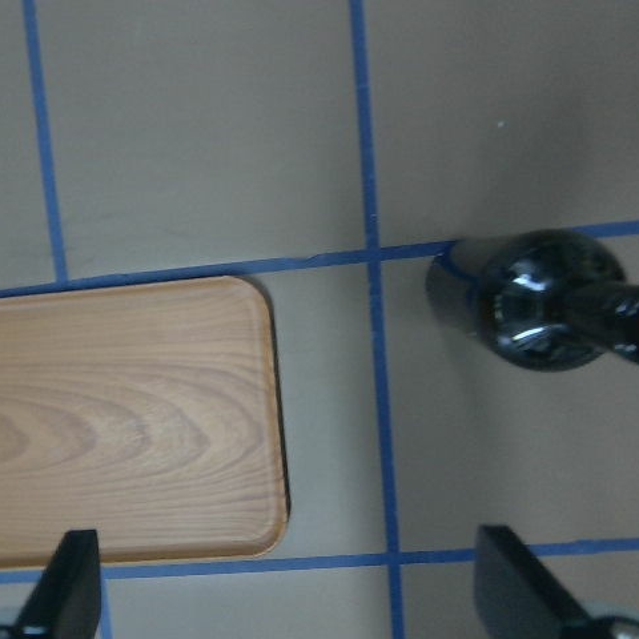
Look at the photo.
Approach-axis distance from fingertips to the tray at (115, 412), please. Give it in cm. 33.0 cm
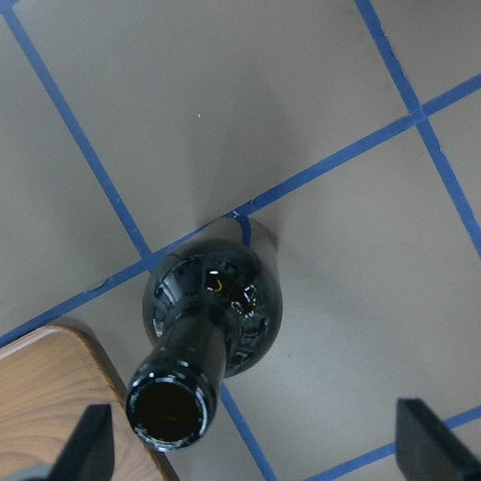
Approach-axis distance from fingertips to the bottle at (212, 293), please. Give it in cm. 5.7 cm
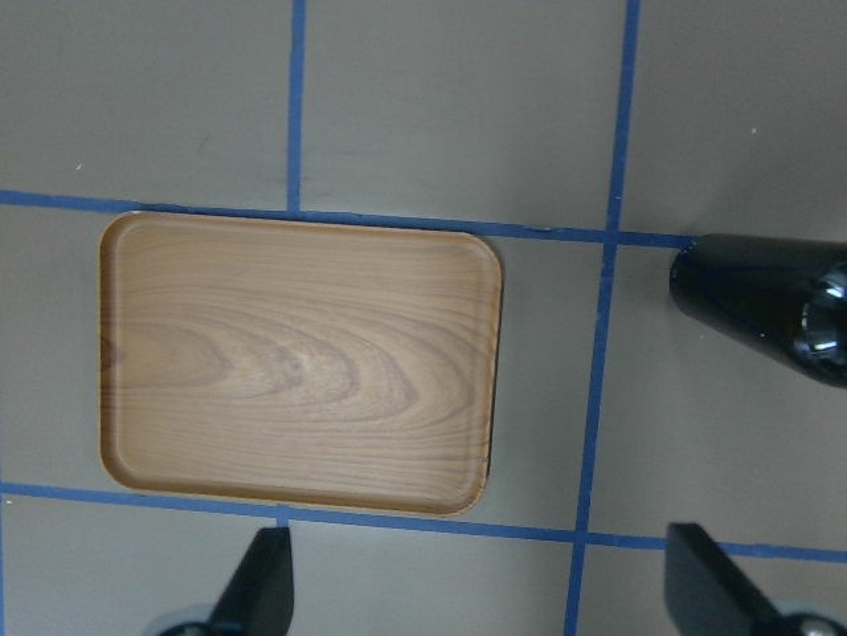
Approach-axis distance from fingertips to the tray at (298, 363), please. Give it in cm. 32.2 cm
